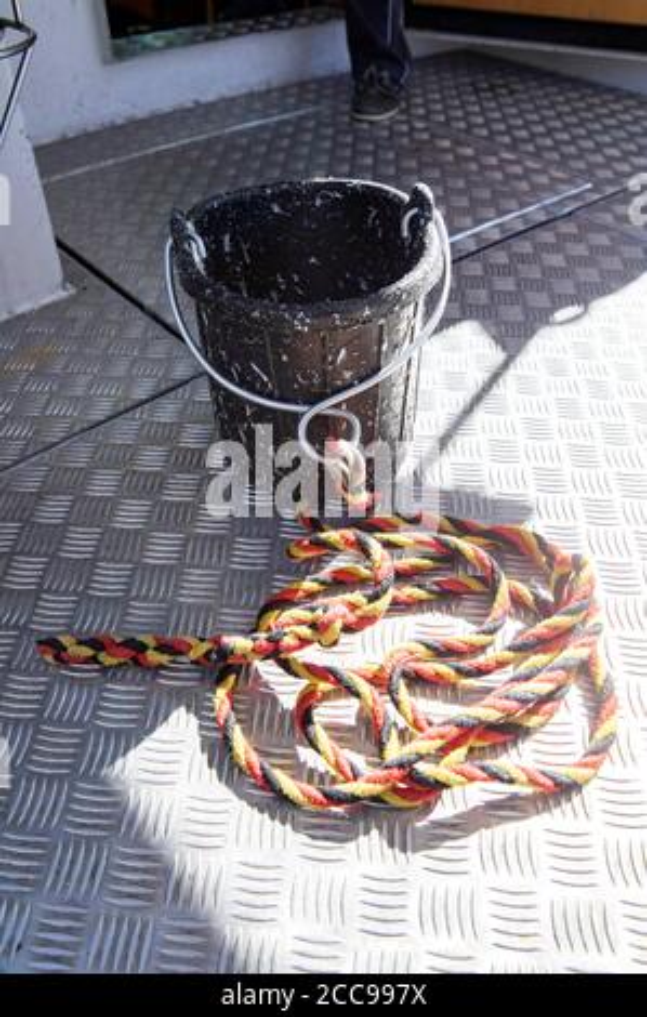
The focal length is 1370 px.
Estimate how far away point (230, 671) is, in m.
1.471
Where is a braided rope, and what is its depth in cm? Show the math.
Location: (403, 665)
Edge pixels: (48, 661), (598, 656)
Size in pixels = sqrt((598 - 48)^2 + (661 - 656)^2) = 550 px
True size: about 59.2 cm
Distance = focal length * true size / size in pixels = 1370 * 59.2 / 550 = 147.5 cm
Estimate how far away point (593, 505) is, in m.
1.675
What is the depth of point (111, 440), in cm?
181.6
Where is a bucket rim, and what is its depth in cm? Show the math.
Location: (327, 306)
Edge pixels: (180, 273), (440, 273)
Size in pixels = 440 - 180 = 260 px
True size: about 28.1 cm
Distance = focal length * true size / size in pixels = 1370 * 28.1 / 260 = 148.1 cm
